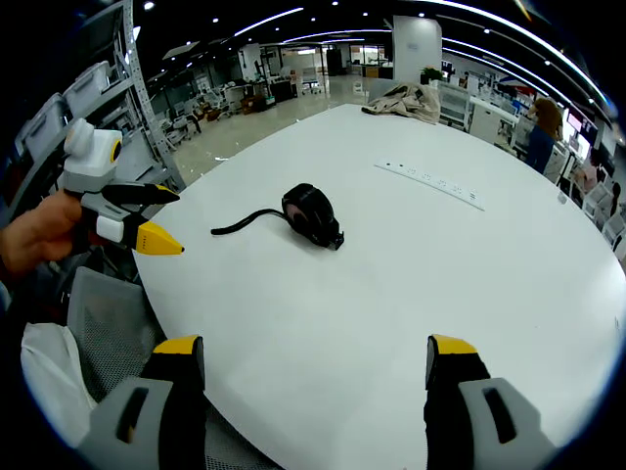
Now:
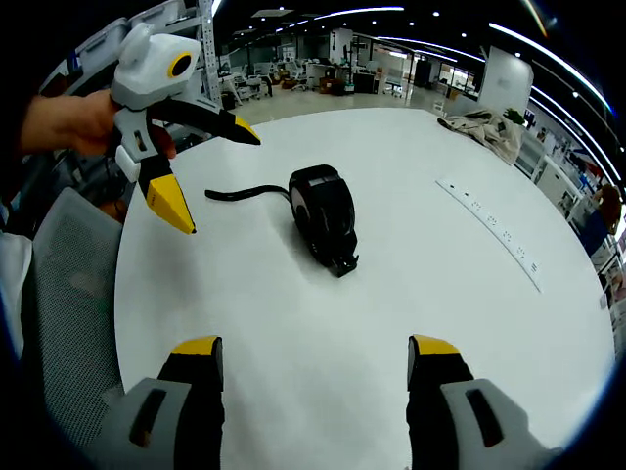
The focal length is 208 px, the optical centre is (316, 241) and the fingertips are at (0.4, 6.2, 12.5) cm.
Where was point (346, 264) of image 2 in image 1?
[338, 239]
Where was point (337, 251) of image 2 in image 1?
[330, 234]
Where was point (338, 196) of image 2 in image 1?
[320, 200]
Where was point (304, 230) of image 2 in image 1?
[303, 230]
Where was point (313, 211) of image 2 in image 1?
[309, 215]
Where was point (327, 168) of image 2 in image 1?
[305, 185]
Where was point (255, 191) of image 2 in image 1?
[251, 218]
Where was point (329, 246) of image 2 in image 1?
[324, 233]
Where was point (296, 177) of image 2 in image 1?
[288, 197]
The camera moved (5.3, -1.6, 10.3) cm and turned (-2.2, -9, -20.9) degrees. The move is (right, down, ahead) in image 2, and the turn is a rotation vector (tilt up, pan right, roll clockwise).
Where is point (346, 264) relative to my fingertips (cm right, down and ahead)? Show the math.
Same point in image 1: (338, 239)
Lens distortion: small
With the camera's turn undone = (338, 239) rotated by (2.2, 9, 20.9) degrees = (372, 245)
Shift in x = 372 − 346 = 26 px
Pixels from centre = 372 − 316 = 56 px
Depth = (focal length × move right − pixels from centre × move ahead) / shift = (208 × 5.3 − 56 × 10.3) / 26 = (1102.4 − 576.8) / 26 = 525.6 / 26 = 20.2 cm
Right of the camera = (x − centre x) × depth / focal length = (346 − 316) × 20.2 / 208 = 2.9 cm
Down from the camera = (y − centre y) × depth / focal length = (264 − 241) × 20.2 / 208 = 2.2 cm
From the fingertips = (right, down, depth) − fingertips = (2.9, 2.2, 20.2) − (0.4, 6.2, 12.5) = (2.5, -4.0, 7.7) cm
Between the fingers? no
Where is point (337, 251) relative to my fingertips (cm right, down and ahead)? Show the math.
Same point in image 1: (330, 234)
Lens distortion: small
With the camera's turn undone = (330, 234) rotated by (2.2, 9, 20.9) degrees = (366, 237)
Shift in x = 366 − 337 = 29 px
Pixels from centre = 366 − 316 = 50 px
Depth = (focal length × move right − pixels from centre × move ahead) / shift = (208 × 5.3 − 50 × 10.3) / 29 = (1102.4 − 515) / 29 = 587.4 / 29 = 20.3 cm
Right of the camera = (x − centre x) × depth / focal length = (337 − 316) × 20.3 / 208 = 2.0 cm
Down from the camera = (y − centre y) × depth / focal length = (251 − 241) × 20.3 / 208 = 1.0 cm
From the fingertips = (right, down, depth) − fingertips = (2.0, 1.0, 20.3) − (0.4, 6.2, 12.5) = (1.6, -5.2, 7.8) cm
Between the fingers? no
